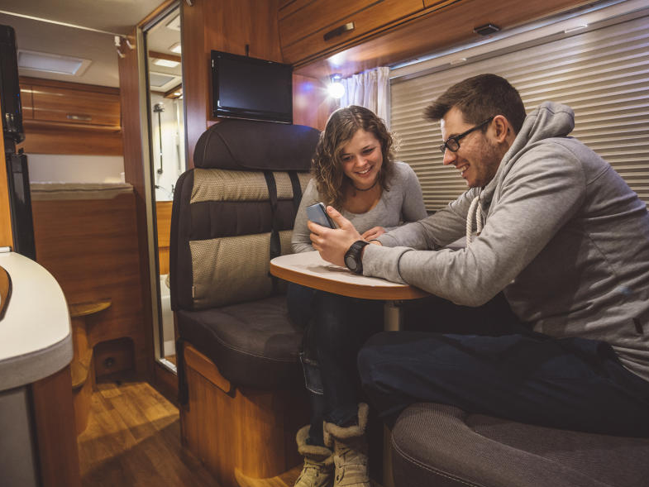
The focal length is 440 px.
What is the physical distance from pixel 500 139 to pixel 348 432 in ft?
3.24

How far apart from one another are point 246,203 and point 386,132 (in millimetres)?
734

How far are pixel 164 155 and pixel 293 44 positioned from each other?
9.77ft

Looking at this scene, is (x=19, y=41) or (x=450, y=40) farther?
(x=19, y=41)

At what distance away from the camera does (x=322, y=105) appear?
2.85 meters

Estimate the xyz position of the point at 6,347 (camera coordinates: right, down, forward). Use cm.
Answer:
(-39, 13, 52)

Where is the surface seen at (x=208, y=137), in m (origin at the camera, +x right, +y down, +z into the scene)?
(-0.55, -0.50, 2.03)

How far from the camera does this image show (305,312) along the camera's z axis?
167 cm

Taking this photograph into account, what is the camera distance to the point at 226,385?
1.67m

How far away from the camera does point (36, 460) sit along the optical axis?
54 cm

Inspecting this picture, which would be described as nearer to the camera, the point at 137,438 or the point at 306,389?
the point at 306,389

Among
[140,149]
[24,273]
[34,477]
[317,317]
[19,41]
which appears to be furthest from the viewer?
[19,41]

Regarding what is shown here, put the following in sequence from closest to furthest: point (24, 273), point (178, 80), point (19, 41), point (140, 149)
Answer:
point (24, 273)
point (140, 149)
point (19, 41)
point (178, 80)

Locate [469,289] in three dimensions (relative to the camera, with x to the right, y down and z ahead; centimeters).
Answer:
(34, 11, 103)

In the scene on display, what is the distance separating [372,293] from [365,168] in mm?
911

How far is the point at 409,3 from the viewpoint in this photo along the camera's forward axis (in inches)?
72.3

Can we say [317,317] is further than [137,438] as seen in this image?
No

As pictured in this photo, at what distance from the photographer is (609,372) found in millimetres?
952

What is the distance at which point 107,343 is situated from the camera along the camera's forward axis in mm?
2818

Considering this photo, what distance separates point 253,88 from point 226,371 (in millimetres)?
1547

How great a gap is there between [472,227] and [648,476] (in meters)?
0.75

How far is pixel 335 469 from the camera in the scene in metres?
1.43

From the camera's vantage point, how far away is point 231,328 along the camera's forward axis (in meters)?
1.66
